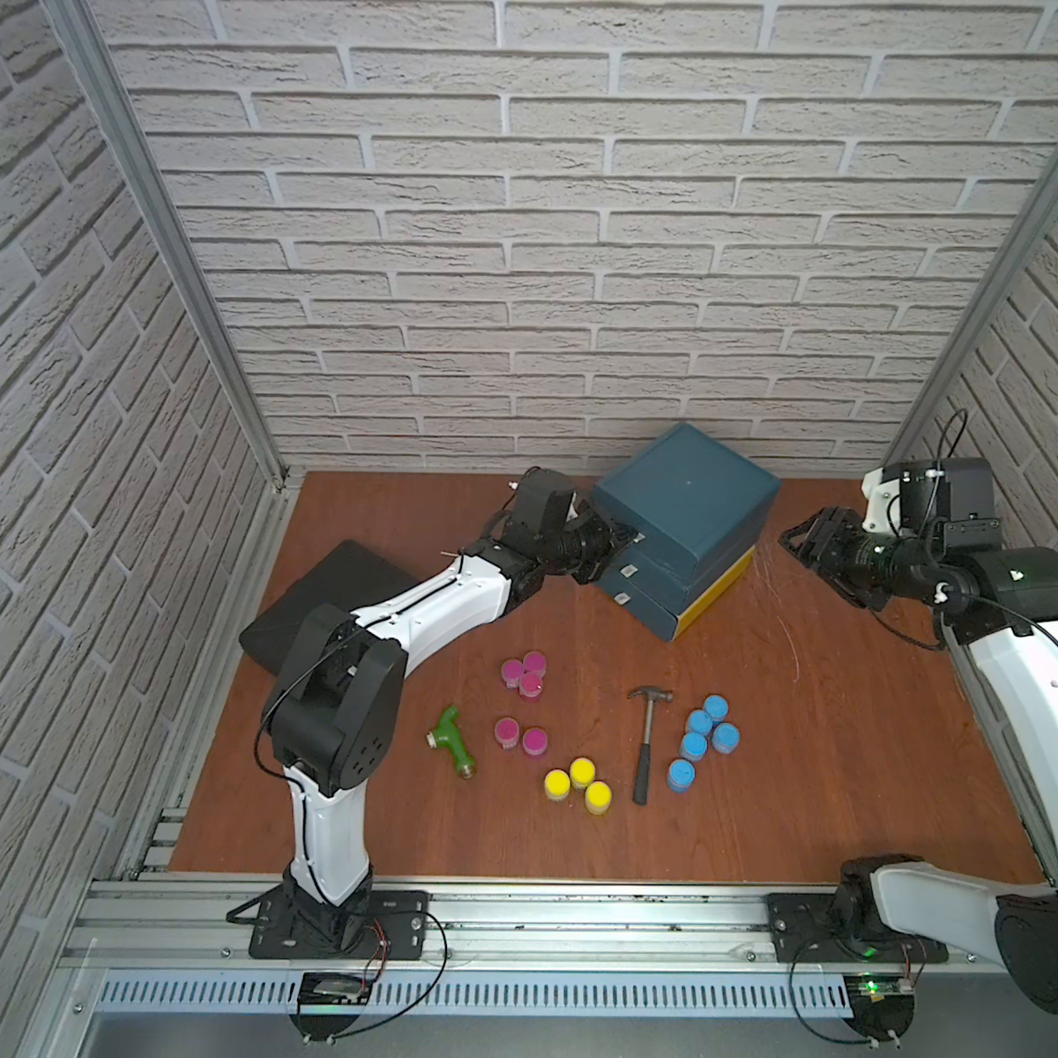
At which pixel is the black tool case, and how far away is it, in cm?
(312, 587), 101.3 cm
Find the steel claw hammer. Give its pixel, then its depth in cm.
(651, 694), 93.4 cm
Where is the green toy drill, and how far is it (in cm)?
(447, 735), 88.8 cm
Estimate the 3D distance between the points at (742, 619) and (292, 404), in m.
0.870
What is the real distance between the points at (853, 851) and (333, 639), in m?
0.715
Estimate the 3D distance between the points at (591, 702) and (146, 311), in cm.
82.3
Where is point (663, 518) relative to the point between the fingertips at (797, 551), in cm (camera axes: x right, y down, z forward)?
-12.9, -4.1, 13.7
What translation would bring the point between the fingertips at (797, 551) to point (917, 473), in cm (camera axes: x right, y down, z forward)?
2.7, -7.0, -19.2
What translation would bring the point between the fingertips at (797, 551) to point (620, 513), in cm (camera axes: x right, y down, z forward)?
-18.7, -4.9, 14.6
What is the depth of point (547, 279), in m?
0.969
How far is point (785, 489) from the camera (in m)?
0.926
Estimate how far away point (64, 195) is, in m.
0.715
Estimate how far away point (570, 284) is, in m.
0.975
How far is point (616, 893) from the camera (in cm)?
79.2
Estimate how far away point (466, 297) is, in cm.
99.5
